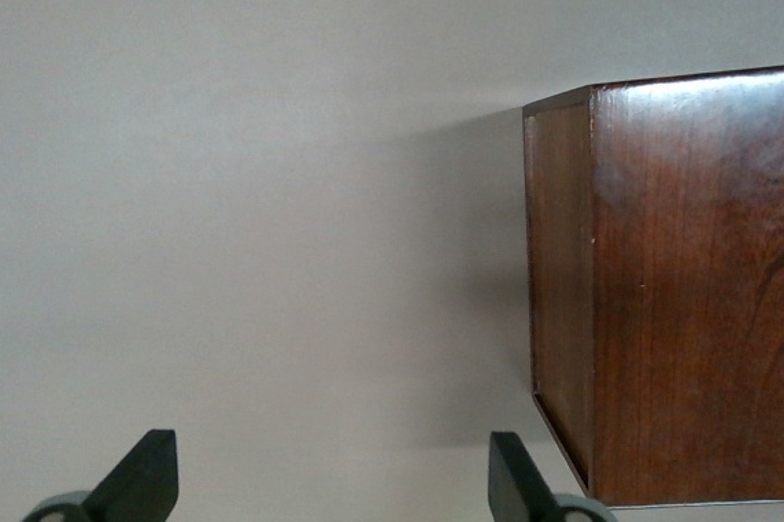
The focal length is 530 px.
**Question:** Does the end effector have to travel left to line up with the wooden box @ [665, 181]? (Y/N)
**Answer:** N

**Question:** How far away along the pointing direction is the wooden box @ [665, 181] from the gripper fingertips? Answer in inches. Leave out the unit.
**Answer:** 9.1

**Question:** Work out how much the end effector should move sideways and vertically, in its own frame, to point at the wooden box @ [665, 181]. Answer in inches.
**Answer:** right: 9.0, then up: 3.9

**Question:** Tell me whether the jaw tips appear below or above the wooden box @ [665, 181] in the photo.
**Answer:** below

